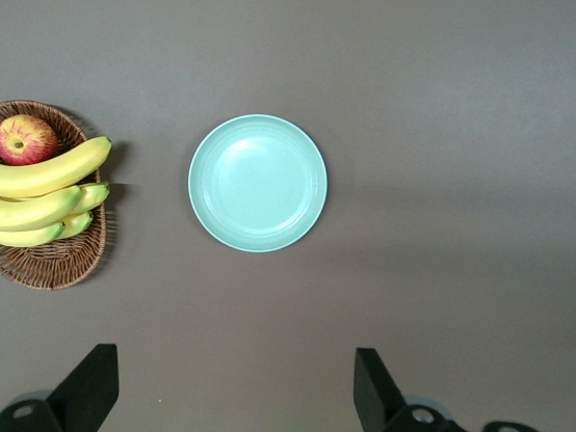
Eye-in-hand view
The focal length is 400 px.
Input: What is the distance between the camera and the mint-green plate? A rough figure will do.
Output: 596 mm
Input: How wide is the mint-green plate from the gripper's point of view? A rough figure will do.
Output: 201 mm
Input: What's farther from the viewpoint: the brown wicker basket or the red-yellow apple?
Output: The brown wicker basket
Input: Can you measure the brown wicker basket at (51, 266) to the mint-green plate at (257, 183)? A rough figure will do.
Output: 346 mm
